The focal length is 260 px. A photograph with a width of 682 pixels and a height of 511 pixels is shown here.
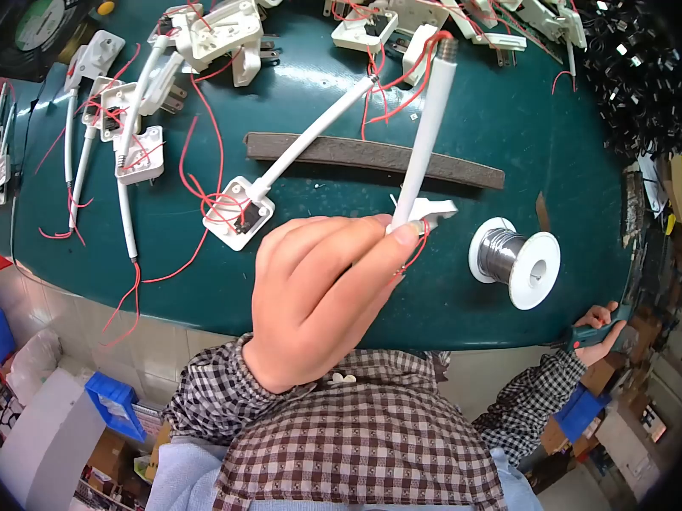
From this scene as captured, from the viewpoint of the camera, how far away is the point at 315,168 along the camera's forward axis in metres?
0.19

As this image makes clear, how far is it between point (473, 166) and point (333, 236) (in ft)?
0.42

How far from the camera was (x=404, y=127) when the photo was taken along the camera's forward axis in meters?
0.18

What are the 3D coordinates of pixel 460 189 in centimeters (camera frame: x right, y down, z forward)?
(10.4, -5.6, 20.5)

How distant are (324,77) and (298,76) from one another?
0.02 metres

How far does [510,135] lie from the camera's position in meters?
0.20

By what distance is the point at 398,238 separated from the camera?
0.12 m

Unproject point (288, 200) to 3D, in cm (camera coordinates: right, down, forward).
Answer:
(-3.9, -4.1, 19.1)

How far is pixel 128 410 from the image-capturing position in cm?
96.6

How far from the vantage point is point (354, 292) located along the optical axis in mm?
117

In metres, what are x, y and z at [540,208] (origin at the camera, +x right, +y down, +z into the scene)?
(0.223, -0.050, 0.226)

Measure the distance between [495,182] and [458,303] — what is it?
123 millimetres

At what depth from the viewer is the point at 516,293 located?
17.1 cm

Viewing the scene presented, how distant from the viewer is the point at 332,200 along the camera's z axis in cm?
19.6

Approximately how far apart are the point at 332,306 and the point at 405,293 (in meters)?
0.12

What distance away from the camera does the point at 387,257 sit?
0.12 metres

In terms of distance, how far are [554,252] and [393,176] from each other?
6.07 inches
